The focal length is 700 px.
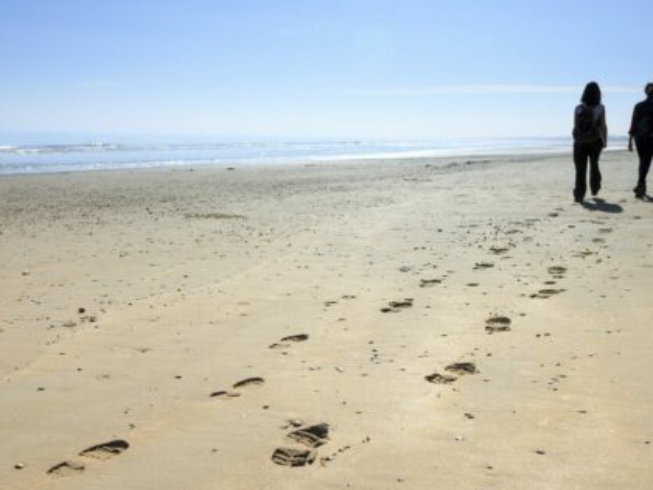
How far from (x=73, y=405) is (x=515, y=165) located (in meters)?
21.7

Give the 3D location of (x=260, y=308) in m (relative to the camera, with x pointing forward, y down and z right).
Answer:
(4.68, 0.43, -0.44)

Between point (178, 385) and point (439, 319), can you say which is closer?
point (178, 385)

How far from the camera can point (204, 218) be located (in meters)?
9.67

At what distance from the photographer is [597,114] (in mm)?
10482

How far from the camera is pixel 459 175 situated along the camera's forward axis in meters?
18.6

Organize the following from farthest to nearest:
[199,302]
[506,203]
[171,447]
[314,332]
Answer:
1. [506,203]
2. [199,302]
3. [314,332]
4. [171,447]

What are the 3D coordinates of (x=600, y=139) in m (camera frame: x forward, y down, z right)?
(10.42, -1.54, 4.05)

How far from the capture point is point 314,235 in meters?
7.89

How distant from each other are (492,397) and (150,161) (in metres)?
30.7

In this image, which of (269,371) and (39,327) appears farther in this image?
(39,327)

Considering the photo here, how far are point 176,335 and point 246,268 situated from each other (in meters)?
1.99

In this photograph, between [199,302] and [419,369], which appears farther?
[199,302]

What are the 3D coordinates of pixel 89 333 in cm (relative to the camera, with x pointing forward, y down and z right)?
(415, 53, -141)

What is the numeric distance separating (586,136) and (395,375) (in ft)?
26.8

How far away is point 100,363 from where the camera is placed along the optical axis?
3.62 meters

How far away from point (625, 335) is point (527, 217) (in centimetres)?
521

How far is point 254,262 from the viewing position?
6.34 metres

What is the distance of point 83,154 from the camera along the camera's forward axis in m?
38.4

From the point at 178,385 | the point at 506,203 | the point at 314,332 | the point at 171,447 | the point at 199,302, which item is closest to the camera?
the point at 171,447

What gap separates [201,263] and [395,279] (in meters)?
1.85

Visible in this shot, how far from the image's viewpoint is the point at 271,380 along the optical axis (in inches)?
131

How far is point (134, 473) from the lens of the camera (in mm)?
2424
